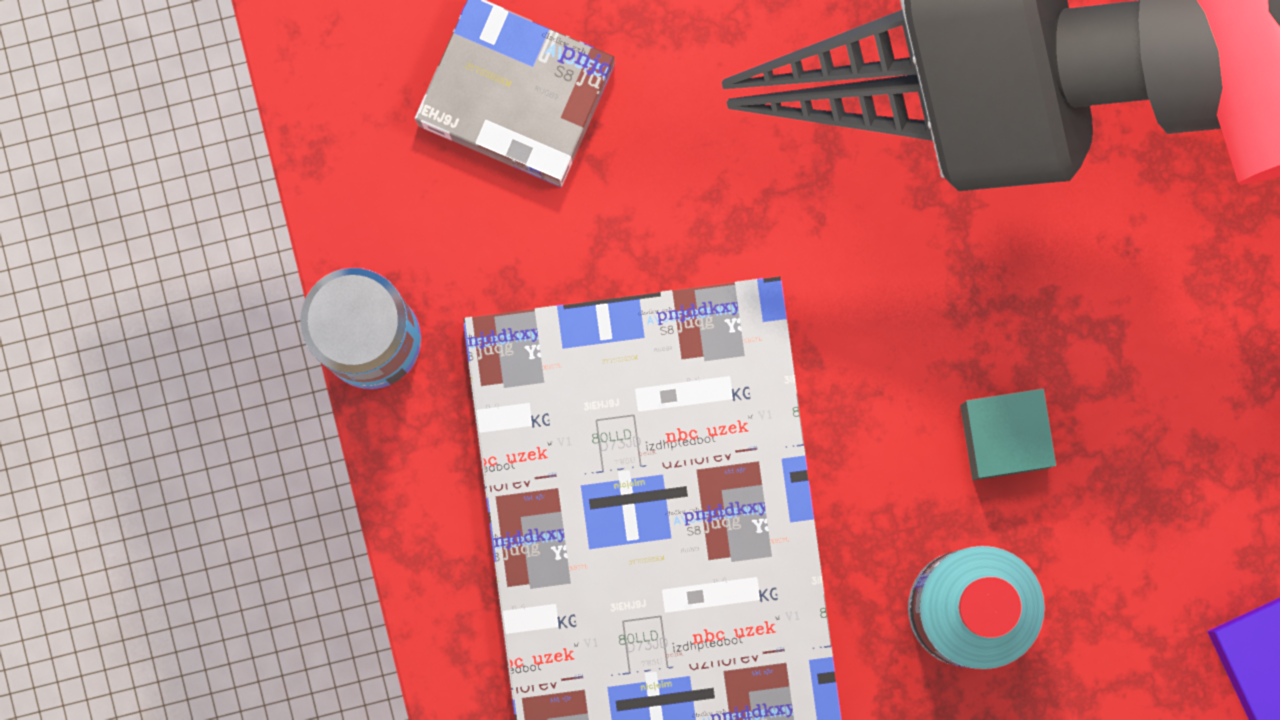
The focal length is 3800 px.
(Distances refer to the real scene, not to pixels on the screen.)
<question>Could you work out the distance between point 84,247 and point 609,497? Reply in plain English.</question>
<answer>approx 0.79 metres</answer>
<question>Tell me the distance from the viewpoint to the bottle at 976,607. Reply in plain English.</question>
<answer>Depth: 1.88 metres.</answer>
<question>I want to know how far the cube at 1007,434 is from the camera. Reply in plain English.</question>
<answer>Depth: 1.99 metres.</answer>
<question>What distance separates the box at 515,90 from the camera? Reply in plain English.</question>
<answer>I'd estimate 2.01 metres.</answer>
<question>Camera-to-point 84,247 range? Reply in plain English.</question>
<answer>Around 2.68 metres.</answer>
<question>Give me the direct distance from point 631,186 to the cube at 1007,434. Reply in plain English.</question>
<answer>Looks like 0.24 metres.</answer>
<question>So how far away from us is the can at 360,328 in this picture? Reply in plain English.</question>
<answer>It's 1.90 metres away.</answer>
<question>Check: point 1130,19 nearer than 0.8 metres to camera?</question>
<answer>no</answer>
